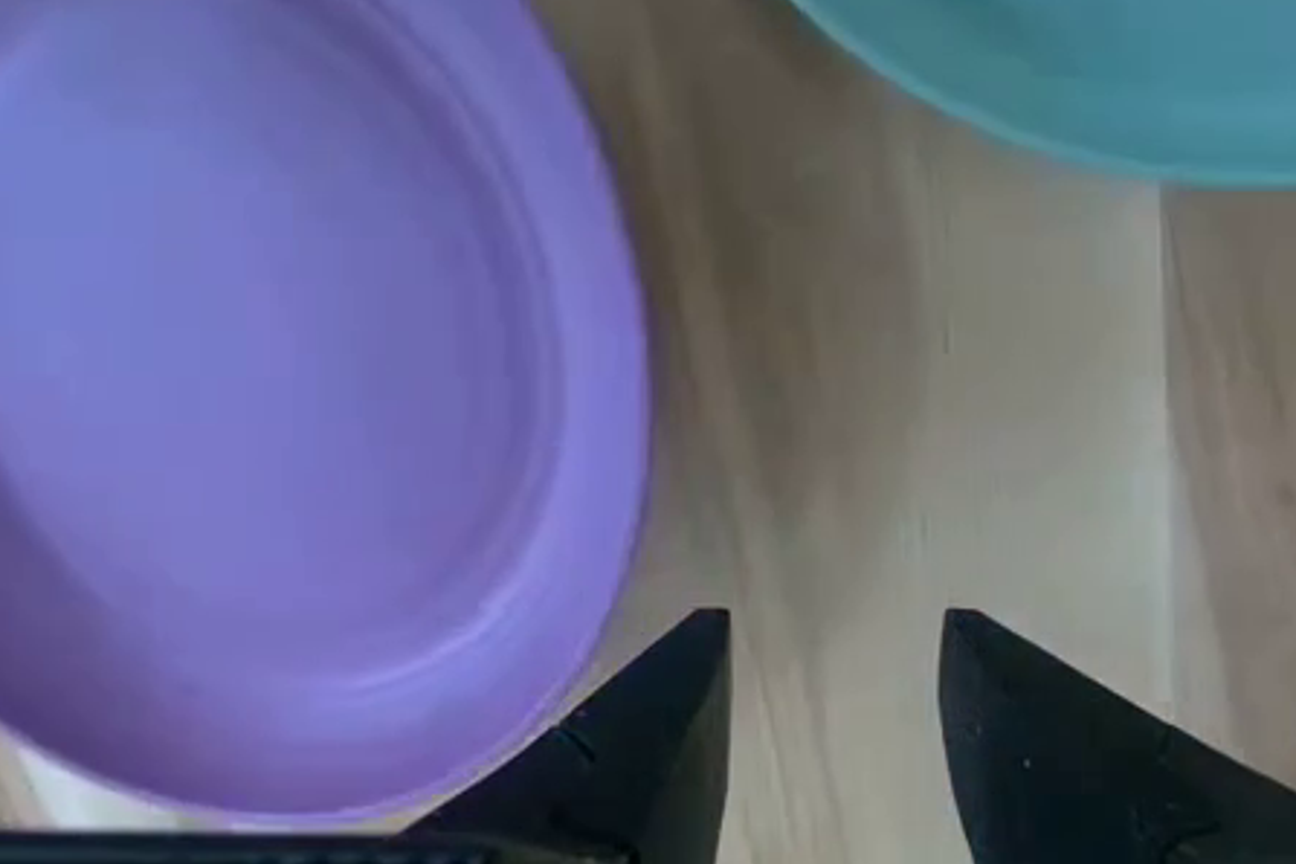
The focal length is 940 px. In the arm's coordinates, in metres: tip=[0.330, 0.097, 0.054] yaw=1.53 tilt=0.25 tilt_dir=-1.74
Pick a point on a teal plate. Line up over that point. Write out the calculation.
Teal plate: at (1184, 71)
Going straight down, the gripper lands at: (908, 488)
Error right in the image ≈ 0.037 m
Error up in the image ≈ 0.068 m
Image right, in the arm's axes = (cos(yaw), sin(yaw)) = (cos(1.53), sin(1.53)) = (0.041, 0.999)
Image up, in the arm's axes = (-sin(yaw), cos(yaw)) = (-0.999, 0.041)
Move = error right · image right + error up · image up = 0.037 · (0.041, 0.999) + 0.068 · (-0.999, 0.041) = (-0.066, 0.040) m
New position = tip + move = (0.330, 0.097) + (-0.066, 0.040) = (0.264, 0.137) m
Distance to move = √((-0.066)² + 0.040²) = 0.077 m
Lined up before the move (within 0.02 m)? 0.077 ≥ 0.02, so no
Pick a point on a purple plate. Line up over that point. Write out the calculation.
Purple plate: at (239, 355)
Going straight down, the gripper lands at: (908, 488)
Error right in the image ≈ -0.131 m
Error up in the image ≈ 0.022 m
Image right, in the arm's axes = (cos(yaw), sin(yaw)) = (cos(1.53), sin(1.53)) = (0.041, 0.999)
Image up, in the arm's axes = (-sin(yaw), cos(yaw)) = (-0.999, 0.041)
Move = error right · image right + error up · image up = -0.131 · (0.041, 0.999) + 0.022 · (-0.999, 0.041) = (-0.027, -0.130) m
New position = tip + move = (0.330, 0.097) + (-0.027, -0.130) = (0.303, -0.033) m
Distance to move = √((-0.027)² + (-0.130)²) = 0.133 m
Lined up before the move (within 0.02 m)? 0.133 ≥ 0.02, so no
